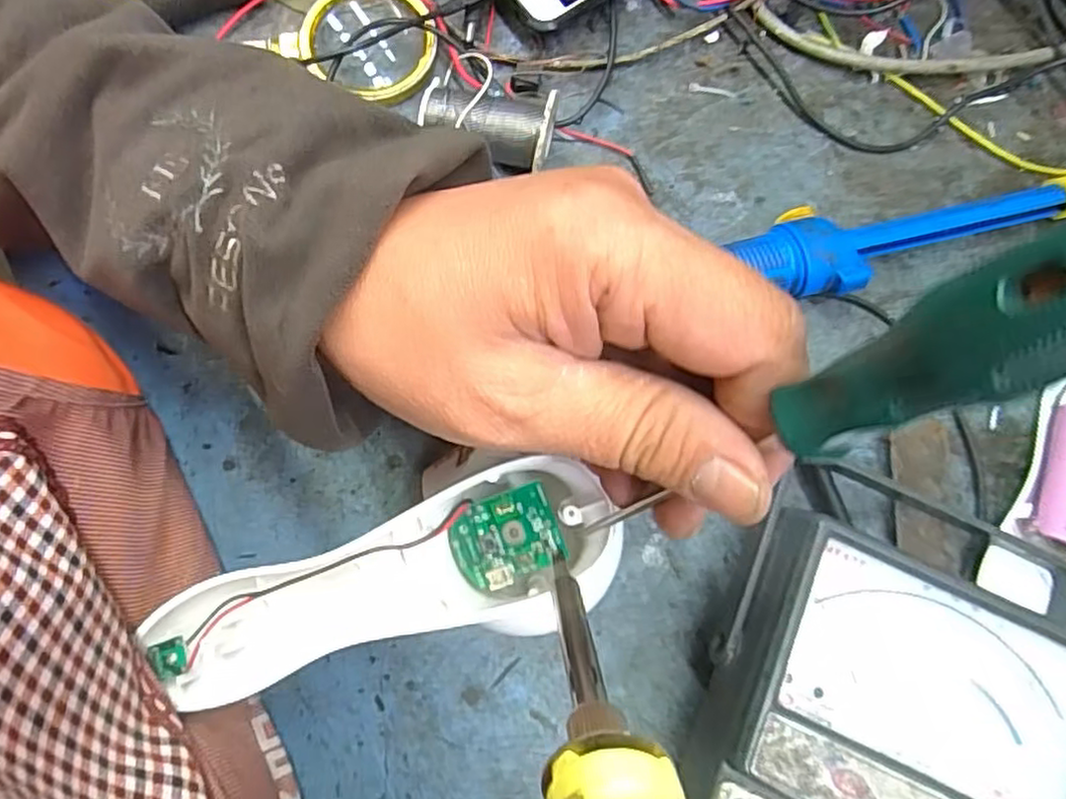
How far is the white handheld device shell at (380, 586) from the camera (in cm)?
23.7
